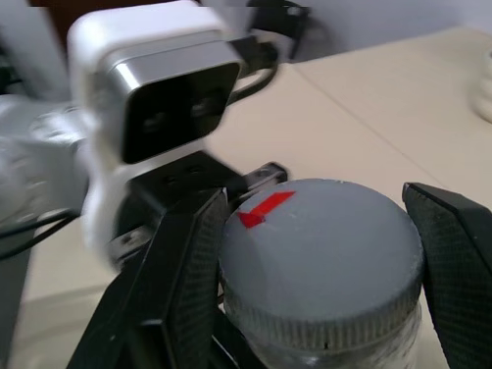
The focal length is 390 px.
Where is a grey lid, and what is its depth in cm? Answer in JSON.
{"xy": [327, 272], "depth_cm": 8.0}
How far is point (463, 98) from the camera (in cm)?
50.0
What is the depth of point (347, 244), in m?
0.085
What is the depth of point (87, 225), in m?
0.146
